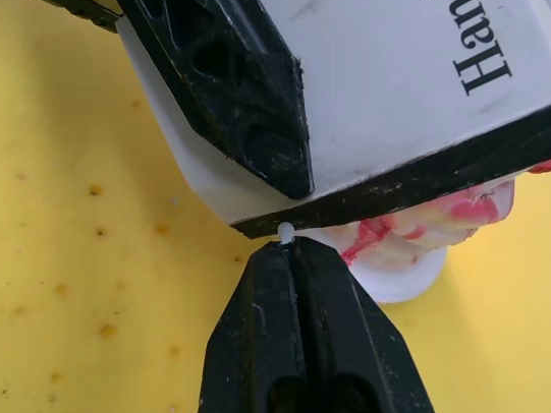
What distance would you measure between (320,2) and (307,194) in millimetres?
41

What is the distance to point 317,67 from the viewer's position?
8.8cm

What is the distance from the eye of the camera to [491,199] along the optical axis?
0.516 ft

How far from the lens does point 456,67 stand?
80 mm

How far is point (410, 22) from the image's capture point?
82 mm

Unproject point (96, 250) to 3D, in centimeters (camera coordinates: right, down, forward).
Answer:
(-6.6, 1.6, 14.5)

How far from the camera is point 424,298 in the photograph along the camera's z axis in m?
0.217

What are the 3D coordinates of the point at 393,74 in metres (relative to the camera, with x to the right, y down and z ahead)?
(0.024, -0.027, 0.084)

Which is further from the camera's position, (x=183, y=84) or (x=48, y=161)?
(x=48, y=161)

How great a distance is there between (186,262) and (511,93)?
0.122m

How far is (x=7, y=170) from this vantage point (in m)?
0.142

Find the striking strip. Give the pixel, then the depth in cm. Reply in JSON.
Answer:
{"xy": [418, 185], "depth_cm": 8.8}

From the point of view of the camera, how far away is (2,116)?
0.149m

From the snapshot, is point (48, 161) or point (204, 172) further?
point (48, 161)

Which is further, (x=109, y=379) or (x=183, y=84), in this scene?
(x=109, y=379)

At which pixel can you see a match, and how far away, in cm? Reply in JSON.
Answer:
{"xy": [284, 233], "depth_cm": 10.5}

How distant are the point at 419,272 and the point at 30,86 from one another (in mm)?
196

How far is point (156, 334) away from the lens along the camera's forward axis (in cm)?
14.2

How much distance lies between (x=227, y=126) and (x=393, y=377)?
5.7cm
